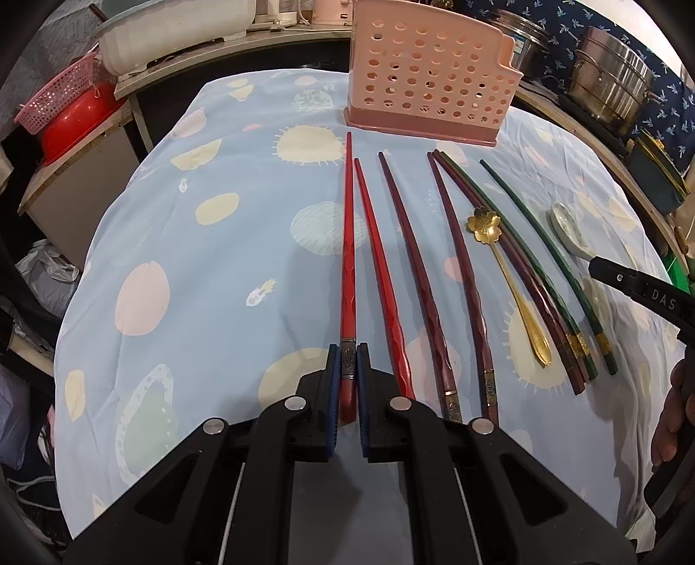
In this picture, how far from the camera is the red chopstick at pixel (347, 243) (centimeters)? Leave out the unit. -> 16.2
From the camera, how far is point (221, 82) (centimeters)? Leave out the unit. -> 30.9
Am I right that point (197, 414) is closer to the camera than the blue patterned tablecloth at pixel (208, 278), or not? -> Yes.
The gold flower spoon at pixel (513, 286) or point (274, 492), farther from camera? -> gold flower spoon at pixel (513, 286)
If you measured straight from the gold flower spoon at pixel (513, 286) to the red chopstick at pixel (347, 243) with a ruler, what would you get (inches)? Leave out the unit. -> 4.6
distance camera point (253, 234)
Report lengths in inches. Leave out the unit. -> 6.3
